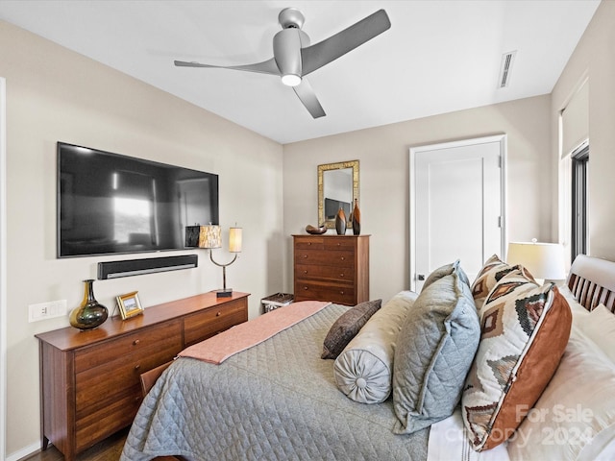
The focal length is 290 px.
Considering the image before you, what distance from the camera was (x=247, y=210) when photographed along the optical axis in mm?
3676

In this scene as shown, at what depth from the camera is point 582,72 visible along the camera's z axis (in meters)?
1.92

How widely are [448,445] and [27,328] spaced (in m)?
2.42

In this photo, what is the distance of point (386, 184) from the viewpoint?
3.58m

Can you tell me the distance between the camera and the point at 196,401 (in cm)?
138

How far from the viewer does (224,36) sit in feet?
6.27

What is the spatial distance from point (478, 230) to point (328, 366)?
2.46 meters

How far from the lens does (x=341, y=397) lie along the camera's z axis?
118 cm

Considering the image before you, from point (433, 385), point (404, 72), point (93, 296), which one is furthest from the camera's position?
point (404, 72)

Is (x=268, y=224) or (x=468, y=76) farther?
(x=268, y=224)

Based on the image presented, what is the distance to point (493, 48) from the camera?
81.8 inches

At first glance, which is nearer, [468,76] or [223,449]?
[223,449]

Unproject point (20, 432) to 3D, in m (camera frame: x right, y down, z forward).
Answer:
(-1.79, 1.26, 1.82)

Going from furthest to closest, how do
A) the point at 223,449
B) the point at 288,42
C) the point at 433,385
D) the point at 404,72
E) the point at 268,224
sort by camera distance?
the point at 268,224 → the point at 404,72 → the point at 288,42 → the point at 223,449 → the point at 433,385

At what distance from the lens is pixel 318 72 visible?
2.39 metres

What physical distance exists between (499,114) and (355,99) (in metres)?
1.50

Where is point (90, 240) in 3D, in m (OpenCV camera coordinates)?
(-1.60, 0.07, 2.14)

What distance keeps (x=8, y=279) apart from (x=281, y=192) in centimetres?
302

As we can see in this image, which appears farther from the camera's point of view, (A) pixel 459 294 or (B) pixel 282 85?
(B) pixel 282 85

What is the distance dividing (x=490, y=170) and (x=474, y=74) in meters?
1.02

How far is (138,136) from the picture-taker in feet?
8.23

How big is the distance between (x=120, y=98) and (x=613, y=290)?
3297 millimetres

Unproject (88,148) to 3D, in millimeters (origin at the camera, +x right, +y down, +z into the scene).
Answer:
(-1621, -609, 2152)
